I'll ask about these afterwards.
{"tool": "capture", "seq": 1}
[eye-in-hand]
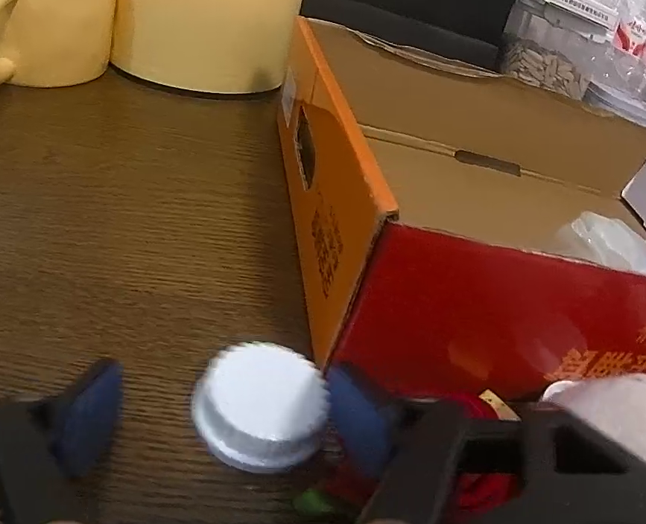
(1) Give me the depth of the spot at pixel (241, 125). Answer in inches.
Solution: around 13.3 in
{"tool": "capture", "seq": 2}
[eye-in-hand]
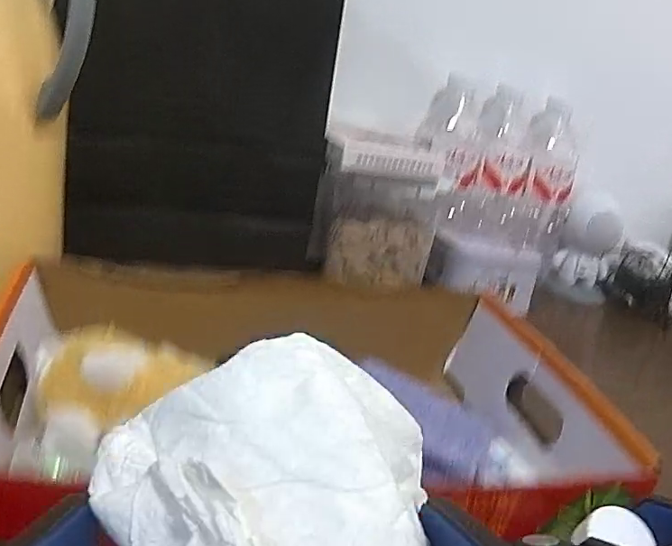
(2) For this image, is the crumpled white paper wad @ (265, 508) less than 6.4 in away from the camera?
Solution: yes
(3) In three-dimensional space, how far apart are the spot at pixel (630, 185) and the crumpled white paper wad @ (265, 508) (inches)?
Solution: around 32.7 in
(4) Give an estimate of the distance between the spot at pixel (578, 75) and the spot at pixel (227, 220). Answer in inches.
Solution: around 18.4 in
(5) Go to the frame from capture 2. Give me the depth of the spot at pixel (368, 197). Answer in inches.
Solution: around 24.2 in
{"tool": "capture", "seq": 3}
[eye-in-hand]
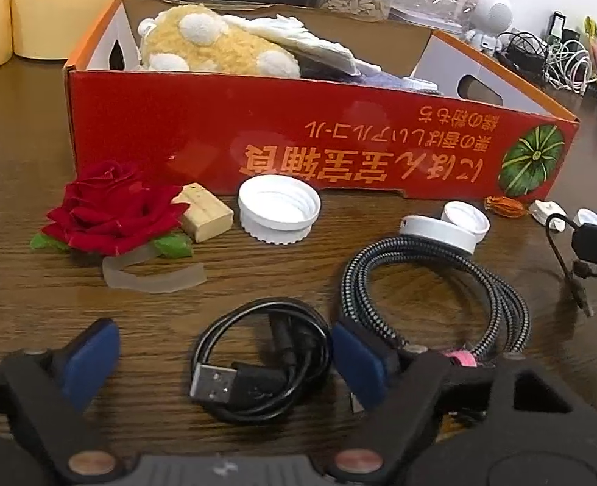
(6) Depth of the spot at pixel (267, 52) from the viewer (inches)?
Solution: around 9.8 in
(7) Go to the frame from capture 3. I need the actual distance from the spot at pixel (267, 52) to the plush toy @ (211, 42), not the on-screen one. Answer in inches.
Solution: around 1.3 in
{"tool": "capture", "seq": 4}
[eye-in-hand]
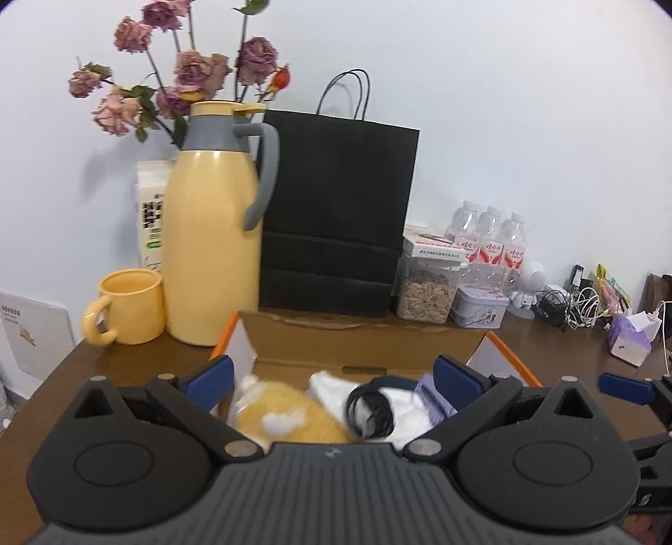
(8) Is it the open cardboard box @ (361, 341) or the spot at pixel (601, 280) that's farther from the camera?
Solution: the spot at pixel (601, 280)
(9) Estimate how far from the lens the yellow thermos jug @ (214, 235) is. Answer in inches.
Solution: around 13.6 in
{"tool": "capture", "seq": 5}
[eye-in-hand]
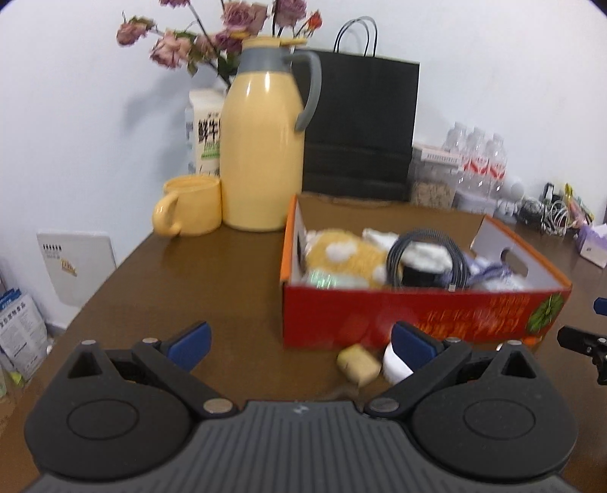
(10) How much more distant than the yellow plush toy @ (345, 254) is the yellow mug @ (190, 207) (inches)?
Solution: around 5.5 in
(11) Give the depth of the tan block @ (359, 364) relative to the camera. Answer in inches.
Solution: around 8.3 in
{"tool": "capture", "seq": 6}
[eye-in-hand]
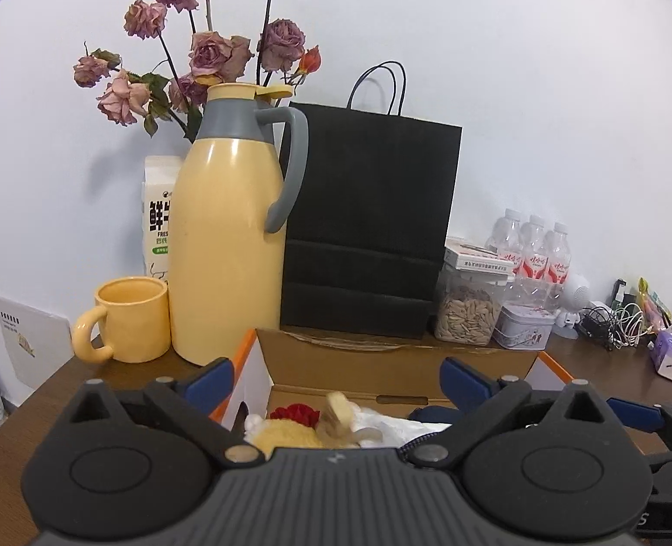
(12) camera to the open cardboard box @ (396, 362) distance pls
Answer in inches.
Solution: around 12.4 in
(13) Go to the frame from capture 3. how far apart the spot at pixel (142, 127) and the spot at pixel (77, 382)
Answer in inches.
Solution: around 5.4 in
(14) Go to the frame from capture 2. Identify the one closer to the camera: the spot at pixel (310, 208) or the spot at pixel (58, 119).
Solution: the spot at pixel (58, 119)
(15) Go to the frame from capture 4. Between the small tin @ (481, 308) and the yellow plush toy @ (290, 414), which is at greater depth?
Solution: the small tin
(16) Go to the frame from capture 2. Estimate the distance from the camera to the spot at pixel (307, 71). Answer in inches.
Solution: around 22.7 in
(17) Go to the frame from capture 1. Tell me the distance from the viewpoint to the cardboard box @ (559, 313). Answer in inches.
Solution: around 6.9 in
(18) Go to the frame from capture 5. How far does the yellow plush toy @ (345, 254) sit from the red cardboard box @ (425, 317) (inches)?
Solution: around 3.7 in
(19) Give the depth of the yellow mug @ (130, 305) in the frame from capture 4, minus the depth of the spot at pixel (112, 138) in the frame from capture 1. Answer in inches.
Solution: 2.1 in
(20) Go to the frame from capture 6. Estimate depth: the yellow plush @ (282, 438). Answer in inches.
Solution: around 6.7 in
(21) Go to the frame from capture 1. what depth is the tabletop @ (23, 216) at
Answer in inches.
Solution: around 8.4 in
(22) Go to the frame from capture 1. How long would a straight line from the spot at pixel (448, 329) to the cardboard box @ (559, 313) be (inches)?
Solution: around 1.6 in
